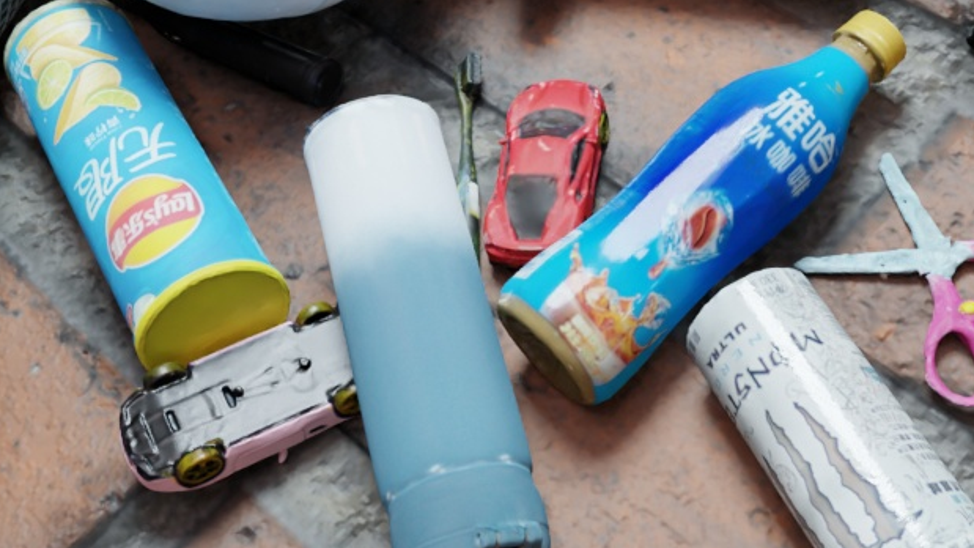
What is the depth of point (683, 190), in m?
0.598
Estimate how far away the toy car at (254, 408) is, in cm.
63.5
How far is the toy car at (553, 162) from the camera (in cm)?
67.8
